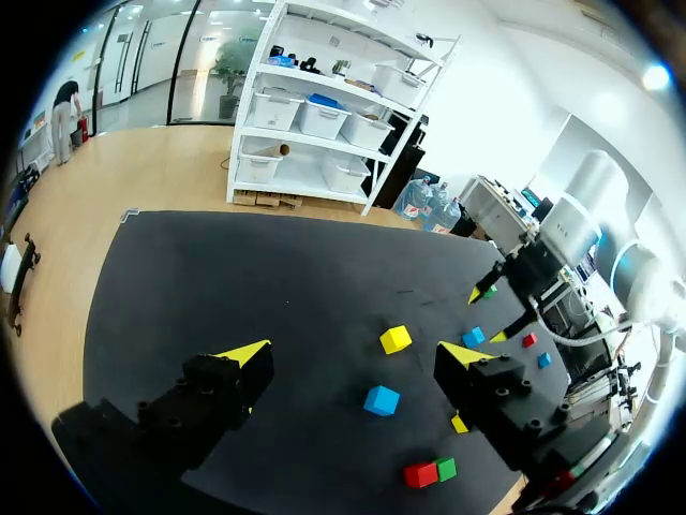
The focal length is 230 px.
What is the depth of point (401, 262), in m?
0.469
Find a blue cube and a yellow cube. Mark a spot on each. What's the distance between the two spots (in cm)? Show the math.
Blue cube: pixel (382, 399), depth ≈ 23.2 cm
Yellow cube: pixel (397, 338), depth ≈ 30.2 cm
Offset in the image plane ≈ 6.2 cm
Depth offset = 30.2 − 23.2 = 7.0 cm
Total distance = √(offset in the image plane² + depth offset²) = √(6.2² + 7.0²) = 9.4 cm
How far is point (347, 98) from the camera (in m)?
1.413
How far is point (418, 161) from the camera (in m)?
1.749
